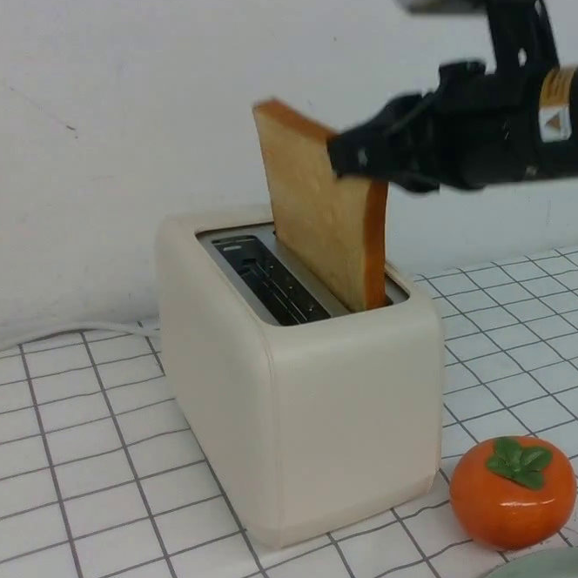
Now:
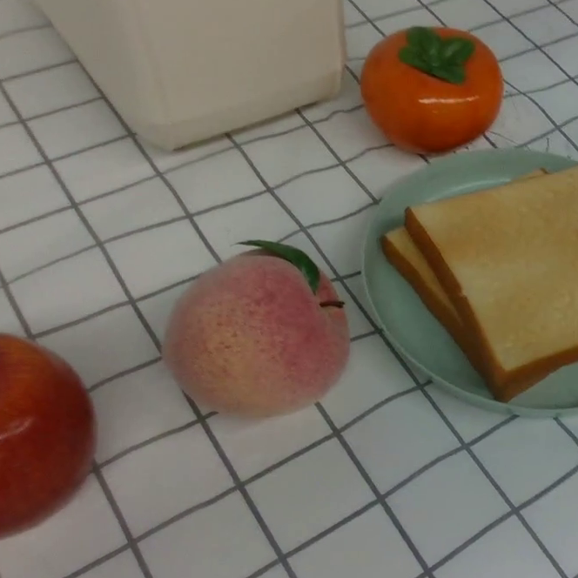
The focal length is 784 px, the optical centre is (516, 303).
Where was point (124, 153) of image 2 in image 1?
[234, 548]
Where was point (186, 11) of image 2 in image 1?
[313, 435]
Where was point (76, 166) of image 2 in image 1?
[190, 561]
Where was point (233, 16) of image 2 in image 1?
[350, 436]
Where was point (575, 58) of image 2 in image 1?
out of view
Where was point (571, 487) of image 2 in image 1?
out of view
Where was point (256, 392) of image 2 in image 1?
out of view
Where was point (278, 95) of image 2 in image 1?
[376, 497]
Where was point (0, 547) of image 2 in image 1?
out of view
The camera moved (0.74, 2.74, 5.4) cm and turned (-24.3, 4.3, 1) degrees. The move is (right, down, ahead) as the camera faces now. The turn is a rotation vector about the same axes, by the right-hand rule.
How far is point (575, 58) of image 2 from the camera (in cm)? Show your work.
Same point in image 1: out of view, so can't triangulate
Depth by eye ≈ 57.0 cm
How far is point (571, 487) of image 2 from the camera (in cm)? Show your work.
Same point in image 1: out of view, so can't triangulate
Depth by eye ≈ 36.5 cm
